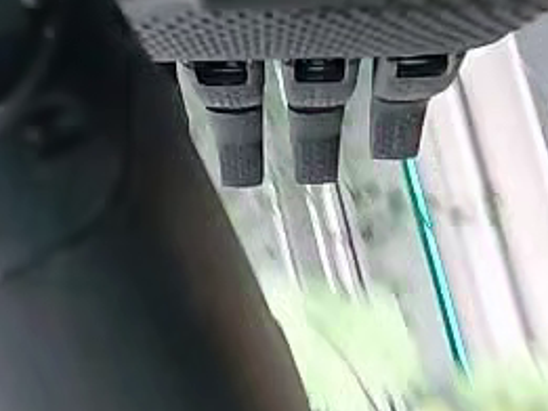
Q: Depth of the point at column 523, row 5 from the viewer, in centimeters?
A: Roughly 6.5 centimeters.
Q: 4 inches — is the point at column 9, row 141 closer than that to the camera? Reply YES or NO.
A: YES.
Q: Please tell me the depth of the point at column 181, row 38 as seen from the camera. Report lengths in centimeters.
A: Roughly 8.4 centimeters.
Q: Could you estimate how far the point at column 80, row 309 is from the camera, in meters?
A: Roughly 0.054 meters.
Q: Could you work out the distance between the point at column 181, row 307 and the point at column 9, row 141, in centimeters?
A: Roughly 2.2 centimeters.
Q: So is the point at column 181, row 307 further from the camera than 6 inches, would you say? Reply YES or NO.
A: NO.
